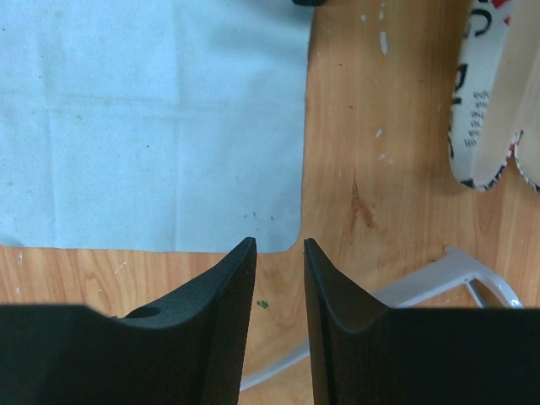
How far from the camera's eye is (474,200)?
0.550 ft

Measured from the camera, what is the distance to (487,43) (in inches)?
4.21

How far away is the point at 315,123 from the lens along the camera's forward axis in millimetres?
160

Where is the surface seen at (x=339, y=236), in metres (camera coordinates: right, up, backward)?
(0.033, -0.016, -0.172)

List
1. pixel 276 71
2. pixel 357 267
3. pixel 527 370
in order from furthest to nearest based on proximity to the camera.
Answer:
pixel 357 267, pixel 276 71, pixel 527 370

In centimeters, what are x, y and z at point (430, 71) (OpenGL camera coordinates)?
(7.1, 5.8, -15.4)

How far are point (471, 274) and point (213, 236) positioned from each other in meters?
0.112

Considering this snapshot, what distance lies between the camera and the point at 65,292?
17.9 centimetres

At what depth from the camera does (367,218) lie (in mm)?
170

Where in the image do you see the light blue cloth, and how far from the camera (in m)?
[141, 126], 0.160 m

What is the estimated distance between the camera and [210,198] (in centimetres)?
16.8

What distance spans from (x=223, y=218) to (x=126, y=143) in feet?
0.174

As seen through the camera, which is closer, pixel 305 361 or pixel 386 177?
pixel 386 177

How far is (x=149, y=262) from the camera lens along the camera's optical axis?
6.90 inches

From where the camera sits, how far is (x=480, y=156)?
0.423 feet

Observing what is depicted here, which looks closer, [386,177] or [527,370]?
[527,370]

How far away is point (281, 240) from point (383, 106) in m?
0.077

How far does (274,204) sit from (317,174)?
0.024m
